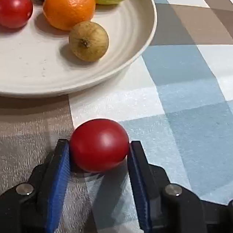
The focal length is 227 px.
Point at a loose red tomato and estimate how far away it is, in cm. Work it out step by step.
Location: (100, 145)
Edge pixels: (68, 145), (129, 145)
Apparent size = 129 - 68 = 61 px
Real size ≈ 3.2 cm
Depth = focal length · real size / apparent size = 227 · 3.2 / 61 = 11.9 cm
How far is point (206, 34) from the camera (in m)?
0.22
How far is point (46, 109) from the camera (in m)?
0.15
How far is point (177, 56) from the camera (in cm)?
19.4
